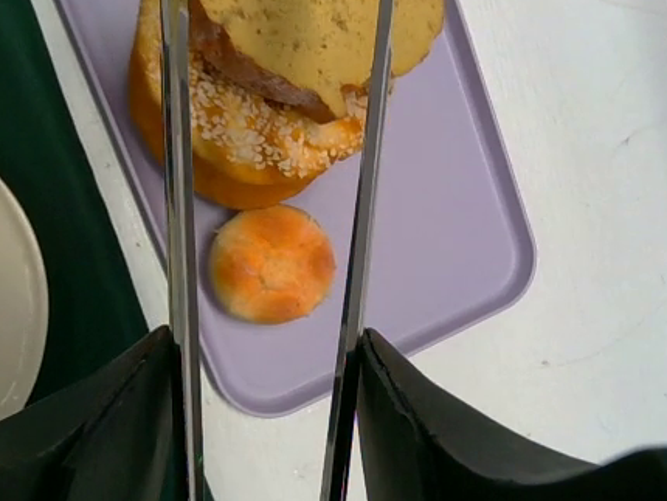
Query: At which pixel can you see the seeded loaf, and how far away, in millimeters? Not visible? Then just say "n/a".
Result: (245, 126), 248 mm
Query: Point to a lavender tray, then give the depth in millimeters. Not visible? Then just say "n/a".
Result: (463, 203), 396 mm
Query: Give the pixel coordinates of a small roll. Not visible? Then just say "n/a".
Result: (272, 262)
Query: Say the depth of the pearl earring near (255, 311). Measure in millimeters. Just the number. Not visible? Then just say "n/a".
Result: n/a
